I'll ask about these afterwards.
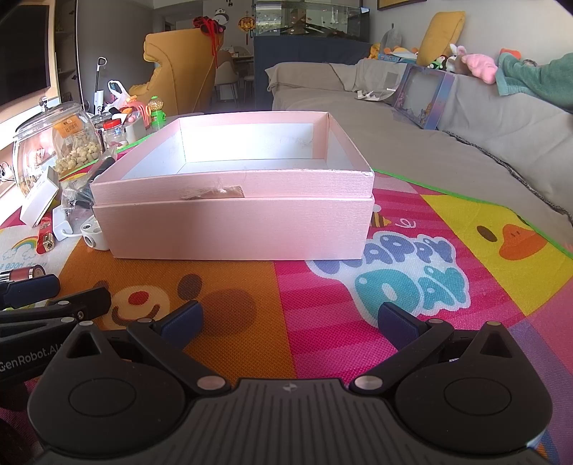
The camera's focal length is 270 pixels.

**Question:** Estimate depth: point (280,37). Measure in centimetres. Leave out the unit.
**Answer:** 165

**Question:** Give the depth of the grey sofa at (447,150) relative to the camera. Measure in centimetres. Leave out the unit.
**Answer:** 63

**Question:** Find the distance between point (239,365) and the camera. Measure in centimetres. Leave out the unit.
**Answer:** 13

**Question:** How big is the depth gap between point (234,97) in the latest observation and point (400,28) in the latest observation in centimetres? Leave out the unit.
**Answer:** 215

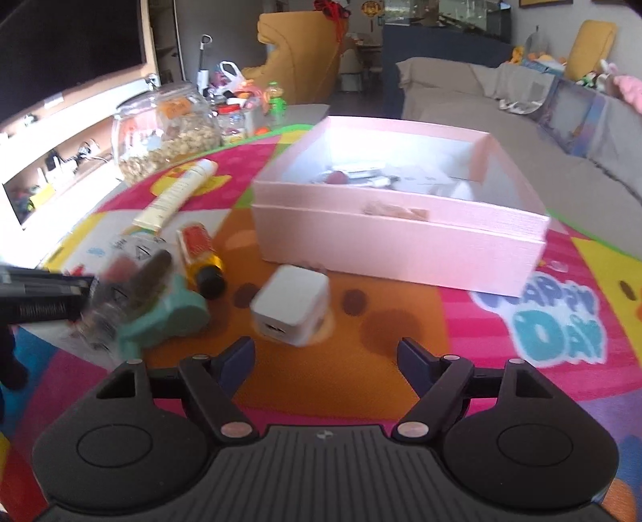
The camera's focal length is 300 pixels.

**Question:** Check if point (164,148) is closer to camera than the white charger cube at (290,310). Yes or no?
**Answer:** no

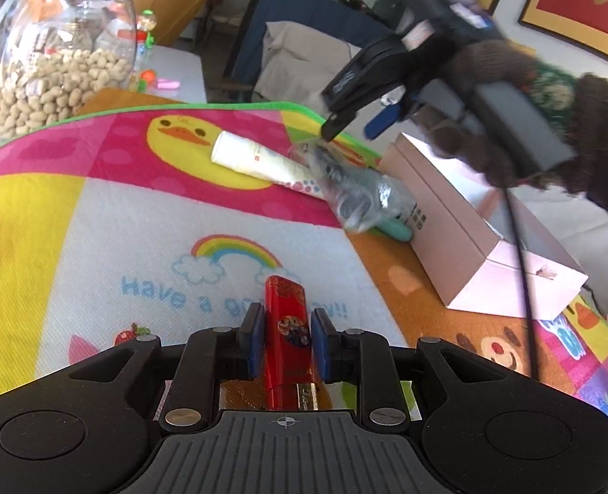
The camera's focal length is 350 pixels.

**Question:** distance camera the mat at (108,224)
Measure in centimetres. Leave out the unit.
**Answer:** 17

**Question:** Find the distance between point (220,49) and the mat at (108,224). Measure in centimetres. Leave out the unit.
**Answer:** 356

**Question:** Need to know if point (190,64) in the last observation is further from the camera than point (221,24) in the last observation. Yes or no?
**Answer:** no

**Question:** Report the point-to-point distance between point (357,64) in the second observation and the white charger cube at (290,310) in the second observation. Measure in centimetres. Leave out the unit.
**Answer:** 396

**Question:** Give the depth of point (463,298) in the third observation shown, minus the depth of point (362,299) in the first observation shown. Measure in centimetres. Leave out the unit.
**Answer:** 8

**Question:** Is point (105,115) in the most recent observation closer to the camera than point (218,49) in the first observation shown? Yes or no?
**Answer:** yes

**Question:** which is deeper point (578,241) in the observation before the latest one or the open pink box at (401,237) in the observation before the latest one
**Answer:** point (578,241) in the observation before the latest one

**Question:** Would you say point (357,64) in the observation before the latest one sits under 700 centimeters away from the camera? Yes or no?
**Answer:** yes

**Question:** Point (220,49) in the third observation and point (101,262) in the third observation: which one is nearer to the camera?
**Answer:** point (101,262) in the third observation

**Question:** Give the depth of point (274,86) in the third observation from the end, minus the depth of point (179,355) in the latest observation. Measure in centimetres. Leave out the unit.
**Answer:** 167

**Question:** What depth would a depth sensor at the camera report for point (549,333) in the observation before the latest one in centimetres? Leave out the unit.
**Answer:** 16

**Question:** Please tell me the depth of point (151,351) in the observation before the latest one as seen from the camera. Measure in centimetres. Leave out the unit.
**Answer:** 17

